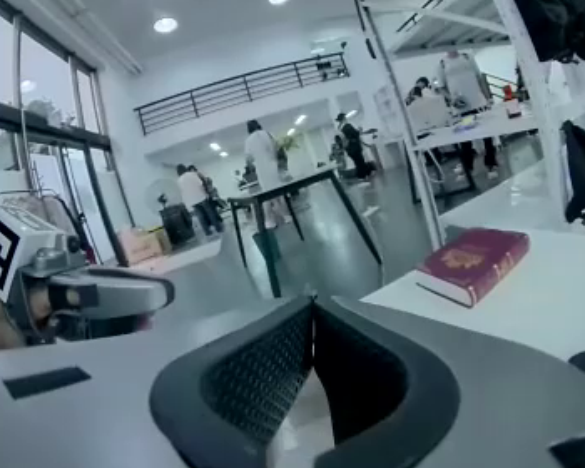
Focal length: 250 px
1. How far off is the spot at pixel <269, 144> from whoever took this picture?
333 cm
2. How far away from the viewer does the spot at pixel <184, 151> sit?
506 cm
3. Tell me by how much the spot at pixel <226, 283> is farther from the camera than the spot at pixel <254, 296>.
45 cm
